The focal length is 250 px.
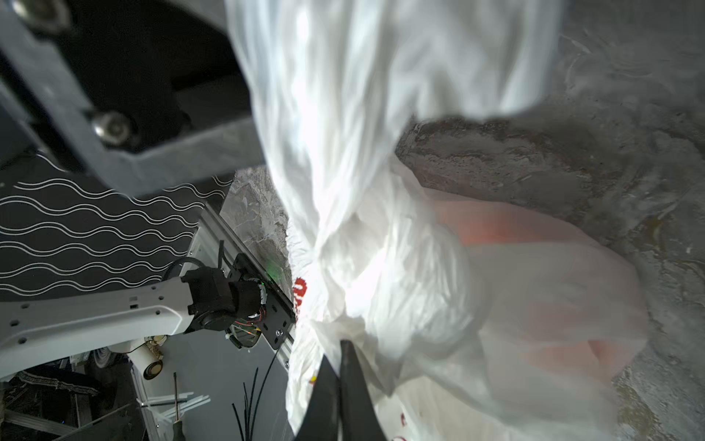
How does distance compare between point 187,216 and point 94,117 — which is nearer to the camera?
point 94,117

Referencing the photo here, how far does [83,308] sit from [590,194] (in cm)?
56.1

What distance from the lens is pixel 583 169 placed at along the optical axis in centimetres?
25.7

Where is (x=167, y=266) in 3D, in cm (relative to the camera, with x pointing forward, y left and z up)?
(65.7, 46.5, -12.6)

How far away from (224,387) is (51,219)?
1.443 ft

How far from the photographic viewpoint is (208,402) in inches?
20.89

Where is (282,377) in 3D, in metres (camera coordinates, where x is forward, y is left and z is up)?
(0.434, 0.105, -0.265)

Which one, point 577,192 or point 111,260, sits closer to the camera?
point 577,192

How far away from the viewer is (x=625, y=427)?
0.220m

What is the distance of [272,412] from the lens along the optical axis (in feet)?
1.429

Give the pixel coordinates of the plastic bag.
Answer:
(381, 266)

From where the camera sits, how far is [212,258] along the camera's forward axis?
0.602 meters

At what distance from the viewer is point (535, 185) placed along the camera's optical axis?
10.91 inches

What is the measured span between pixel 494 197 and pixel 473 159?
0.173 feet

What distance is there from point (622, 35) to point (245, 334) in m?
0.654

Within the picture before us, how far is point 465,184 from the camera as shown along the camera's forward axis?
316 millimetres

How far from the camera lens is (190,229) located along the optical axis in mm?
655
